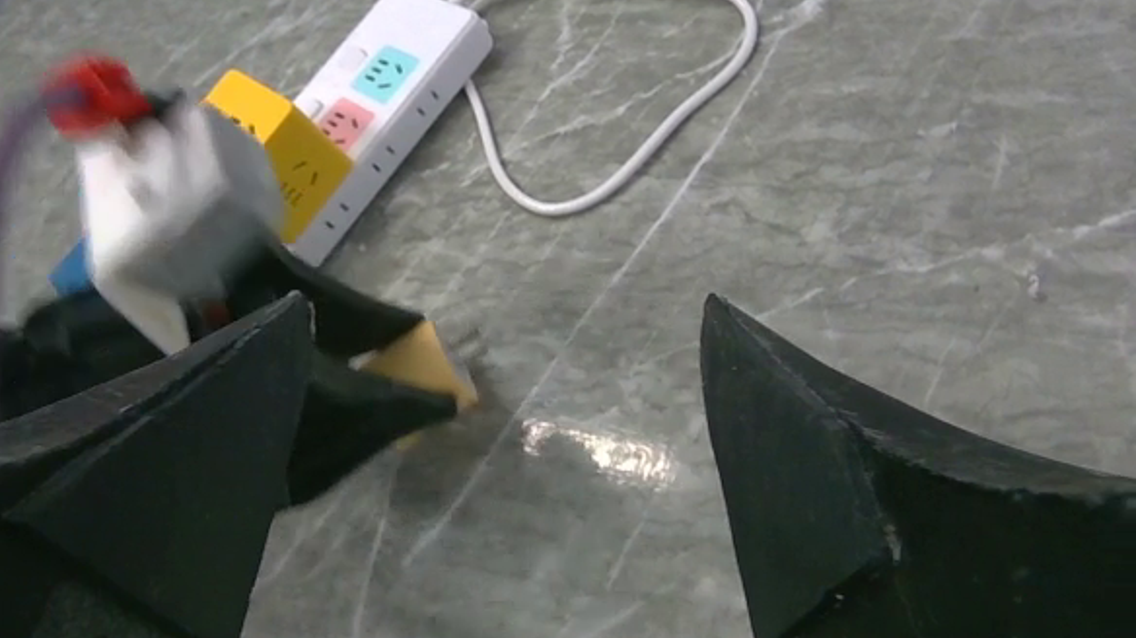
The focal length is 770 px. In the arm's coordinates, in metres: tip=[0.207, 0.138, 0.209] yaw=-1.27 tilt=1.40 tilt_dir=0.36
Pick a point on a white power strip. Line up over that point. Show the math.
White power strip: at (411, 53)
Spot straight below the gripper: (686, 496)
Offset right in the image ≈ -0.131 m
Offset up in the image ≈ 0.251 m
Image right, in the arm's axes = (cos(yaw), sin(yaw)) = (cos(-1.27), sin(-1.27)) = (0.296, -0.955)
Image up, in the arm's axes = (-sin(yaw), cos(yaw)) = (0.955, 0.296)
Move = offset right × image right + offset up × image up = -0.131 × (0.296, -0.955) + 0.251 × (0.955, 0.296) = (0.201, 0.199) m
New position = tip + move = (0.207, 0.138) + (0.201, 0.199) = (0.408, 0.337) m
Length of the move = √(0.201² + 0.199²) = 0.283 m
Lined up to begin with (within 0.02 m)? 0.283 ≥ 0.02, so no
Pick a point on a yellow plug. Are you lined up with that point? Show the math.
Yellow plug: at (312, 168)
Spot straight below the gripper: (686, 496)
Offset right in the image ≈ -0.171 m
Offset up in the image ≈ 0.166 m
Image right, in the arm's axes = (cos(yaw), sin(yaw)) = (cos(-1.27), sin(-1.27)) = (0.296, -0.955)
Image up, in the arm's axes = (-sin(yaw), cos(yaw)) = (0.955, 0.296)
Move = offset right × image right + offset up × image up = -0.171 × (0.296, -0.955) + 0.166 × (0.955, 0.296) = (0.108, 0.212) m
New position = tip + move = (0.207, 0.138) + (0.108, 0.212) = (0.315, 0.350) m
Length of the move = √(0.108² + 0.212²) = 0.238 m
Lined up (within 0.02 m)? 0.238 ≥ 0.02, so no
